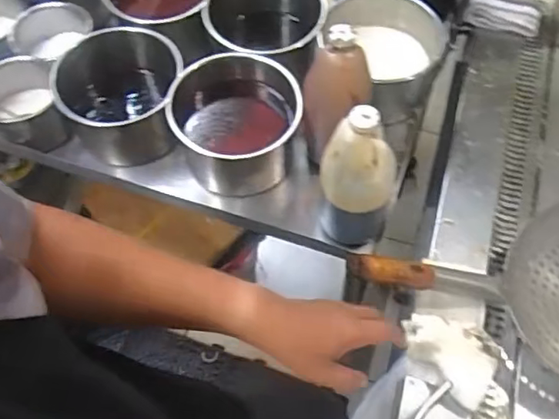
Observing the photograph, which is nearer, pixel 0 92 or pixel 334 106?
pixel 334 106

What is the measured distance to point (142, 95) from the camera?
87.8cm

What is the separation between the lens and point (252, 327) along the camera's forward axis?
1.700 feet

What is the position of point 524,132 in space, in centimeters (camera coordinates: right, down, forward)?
(40.4, -12.7, 94.4)

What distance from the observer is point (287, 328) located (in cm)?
52.3

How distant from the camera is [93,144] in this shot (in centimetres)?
83.1

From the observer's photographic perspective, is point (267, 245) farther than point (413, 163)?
No

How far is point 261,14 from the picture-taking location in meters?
0.94

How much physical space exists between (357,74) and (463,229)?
0.27m

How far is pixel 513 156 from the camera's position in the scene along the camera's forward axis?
0.91 metres

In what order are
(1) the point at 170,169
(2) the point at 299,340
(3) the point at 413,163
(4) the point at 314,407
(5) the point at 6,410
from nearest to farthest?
(5) the point at 6,410, (2) the point at 299,340, (1) the point at 170,169, (4) the point at 314,407, (3) the point at 413,163

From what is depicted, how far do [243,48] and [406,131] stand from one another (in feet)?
0.91

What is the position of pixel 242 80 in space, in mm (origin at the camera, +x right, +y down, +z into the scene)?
(-53, -185, 821)

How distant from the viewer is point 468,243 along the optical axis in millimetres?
784

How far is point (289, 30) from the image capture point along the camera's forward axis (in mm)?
952

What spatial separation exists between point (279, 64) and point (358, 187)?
0.24 meters

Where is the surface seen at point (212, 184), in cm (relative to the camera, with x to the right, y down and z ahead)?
(-9.7, -3.6, 83.1)

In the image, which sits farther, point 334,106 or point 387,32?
point 387,32

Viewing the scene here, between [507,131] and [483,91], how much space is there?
0.07 m

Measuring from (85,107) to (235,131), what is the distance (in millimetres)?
235

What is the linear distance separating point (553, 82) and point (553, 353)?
0.51 metres

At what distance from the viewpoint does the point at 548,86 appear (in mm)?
988

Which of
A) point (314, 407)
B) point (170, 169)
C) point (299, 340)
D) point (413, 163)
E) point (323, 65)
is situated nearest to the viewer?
point (299, 340)
